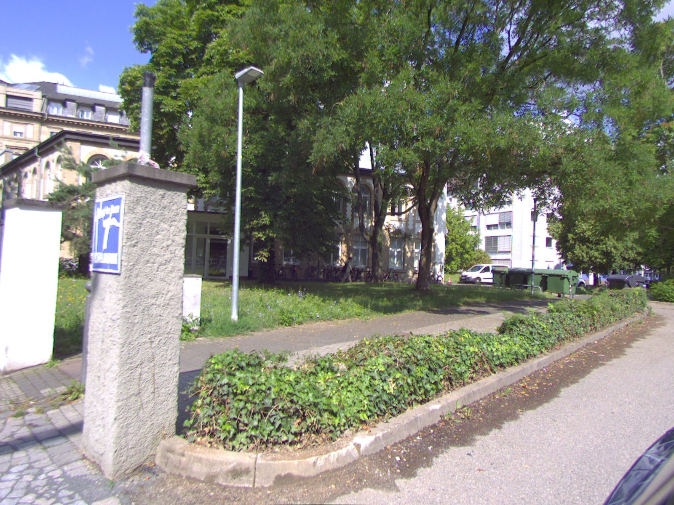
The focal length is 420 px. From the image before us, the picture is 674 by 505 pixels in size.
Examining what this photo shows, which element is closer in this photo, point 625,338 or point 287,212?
point 625,338

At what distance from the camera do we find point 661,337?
990cm

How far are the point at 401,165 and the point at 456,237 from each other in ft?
132

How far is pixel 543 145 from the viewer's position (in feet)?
27.8

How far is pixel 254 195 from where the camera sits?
13.1m

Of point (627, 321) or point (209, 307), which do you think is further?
point (627, 321)

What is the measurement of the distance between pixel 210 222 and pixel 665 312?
22.7m

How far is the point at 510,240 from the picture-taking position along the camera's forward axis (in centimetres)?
5565

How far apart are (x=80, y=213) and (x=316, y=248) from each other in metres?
10.1

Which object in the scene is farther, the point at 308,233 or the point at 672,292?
the point at 672,292

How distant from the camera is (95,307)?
827cm

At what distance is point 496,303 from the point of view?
14361 mm

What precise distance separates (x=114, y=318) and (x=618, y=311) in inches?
467

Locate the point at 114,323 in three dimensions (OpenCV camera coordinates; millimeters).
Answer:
(-3678, 1129, 6770)

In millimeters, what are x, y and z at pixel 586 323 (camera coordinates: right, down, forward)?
(5075, 1393, 8751)

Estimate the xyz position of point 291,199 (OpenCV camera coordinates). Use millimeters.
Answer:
(-1492, -1661, 13614)

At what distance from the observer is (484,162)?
8869 mm

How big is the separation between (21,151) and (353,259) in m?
40.1

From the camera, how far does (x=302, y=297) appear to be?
42.4ft

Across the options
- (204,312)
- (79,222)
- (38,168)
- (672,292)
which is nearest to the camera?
(204,312)

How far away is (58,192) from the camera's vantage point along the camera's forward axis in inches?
681

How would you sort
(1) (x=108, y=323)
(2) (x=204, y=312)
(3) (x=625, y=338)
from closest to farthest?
(1) (x=108, y=323) → (2) (x=204, y=312) → (3) (x=625, y=338)

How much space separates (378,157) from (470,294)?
36.9ft
